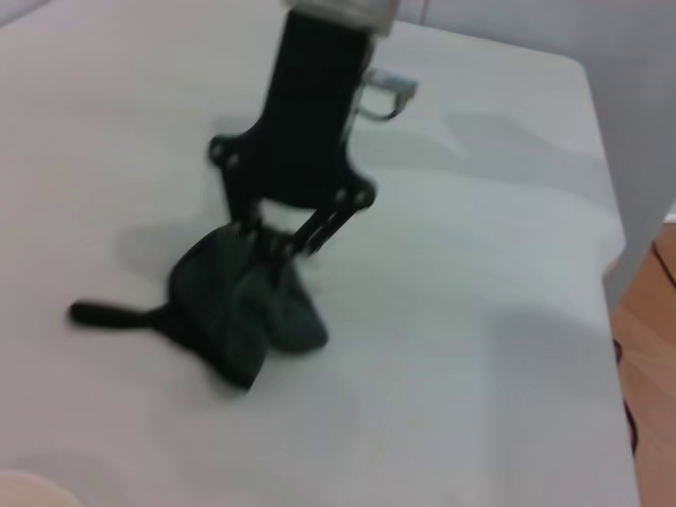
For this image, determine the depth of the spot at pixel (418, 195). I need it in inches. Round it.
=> Somewhere near 20 inches.
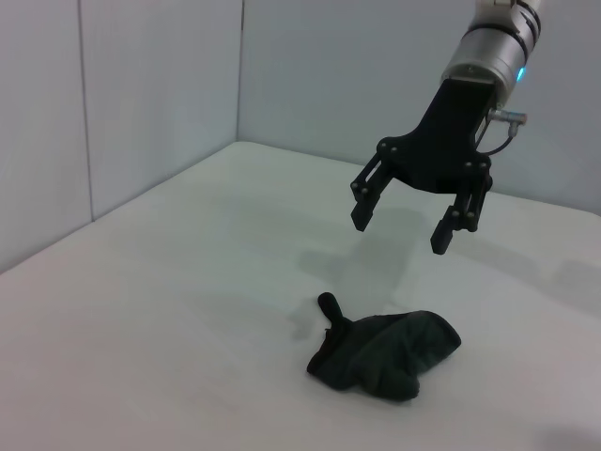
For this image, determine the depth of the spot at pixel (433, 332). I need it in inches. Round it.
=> Somewhere near 19 inches.
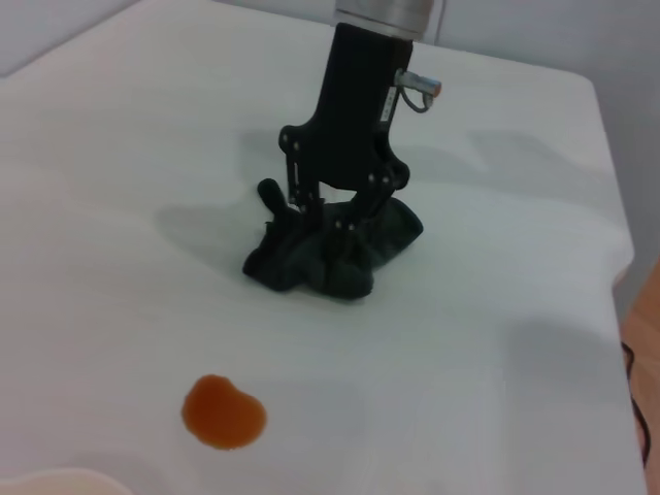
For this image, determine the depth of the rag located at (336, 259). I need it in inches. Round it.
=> Somewhere near 17 inches.
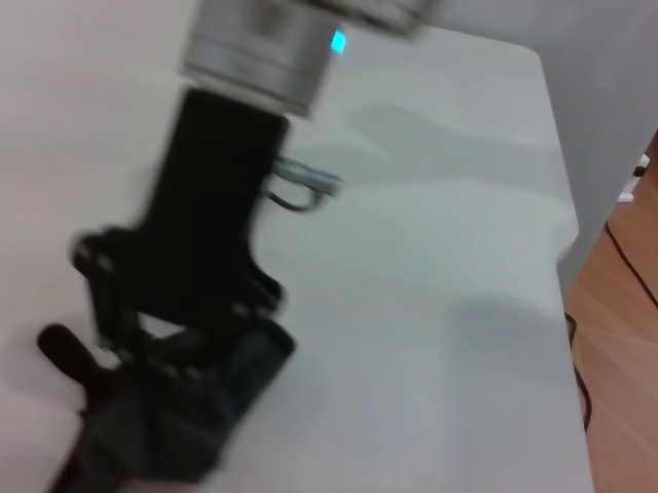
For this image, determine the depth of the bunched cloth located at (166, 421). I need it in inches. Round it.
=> Somewhere near 10 inches.
